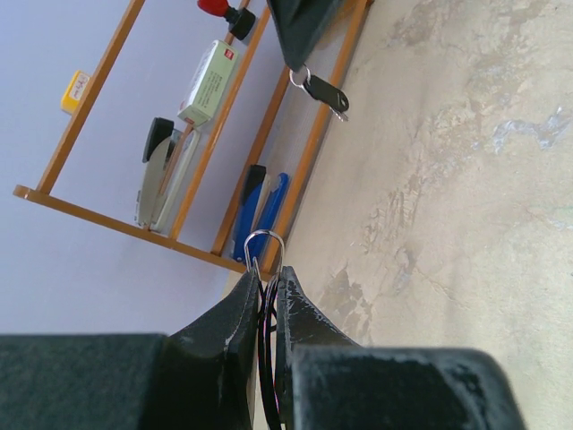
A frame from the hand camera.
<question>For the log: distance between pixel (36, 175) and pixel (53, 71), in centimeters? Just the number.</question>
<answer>15</answer>
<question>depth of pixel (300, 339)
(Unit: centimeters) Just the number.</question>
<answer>8</answer>
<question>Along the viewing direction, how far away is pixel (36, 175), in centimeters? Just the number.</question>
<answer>48</answer>
